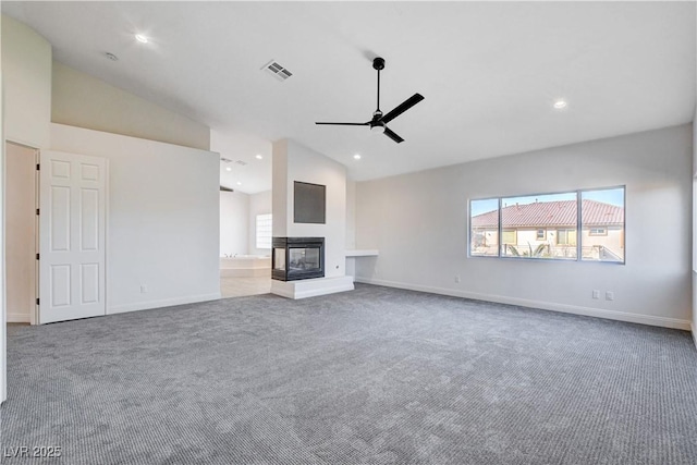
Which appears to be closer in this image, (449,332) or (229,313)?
(449,332)

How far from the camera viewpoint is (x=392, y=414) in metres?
2.19

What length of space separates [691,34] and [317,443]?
4.54 m

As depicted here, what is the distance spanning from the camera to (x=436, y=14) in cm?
302

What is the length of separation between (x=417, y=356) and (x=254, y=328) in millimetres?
2199

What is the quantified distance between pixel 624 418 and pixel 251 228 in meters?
12.0

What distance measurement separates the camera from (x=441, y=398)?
2418 mm

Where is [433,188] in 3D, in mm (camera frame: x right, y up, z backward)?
(1889, 962, -6992)

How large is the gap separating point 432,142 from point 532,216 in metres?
2.21

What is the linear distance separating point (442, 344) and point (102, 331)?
424cm

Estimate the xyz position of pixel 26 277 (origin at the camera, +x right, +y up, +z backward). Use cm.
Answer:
(-460, -64, -452)

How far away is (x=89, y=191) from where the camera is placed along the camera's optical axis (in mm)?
4699

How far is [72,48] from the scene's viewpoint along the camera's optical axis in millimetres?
4426

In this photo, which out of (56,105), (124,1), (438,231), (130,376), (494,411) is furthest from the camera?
(438,231)

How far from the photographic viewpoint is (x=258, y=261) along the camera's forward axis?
32.6 ft

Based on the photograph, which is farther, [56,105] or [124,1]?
[56,105]

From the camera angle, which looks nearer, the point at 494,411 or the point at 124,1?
the point at 494,411

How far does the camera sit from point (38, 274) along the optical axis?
4.34 metres

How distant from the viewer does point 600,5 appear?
268cm

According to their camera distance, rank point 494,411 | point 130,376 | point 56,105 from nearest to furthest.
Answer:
point 494,411 < point 130,376 < point 56,105

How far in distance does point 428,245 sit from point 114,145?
6.10 meters

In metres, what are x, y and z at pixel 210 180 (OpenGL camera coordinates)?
(-2.64, 1.00, -6.07)

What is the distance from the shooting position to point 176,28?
12.5ft
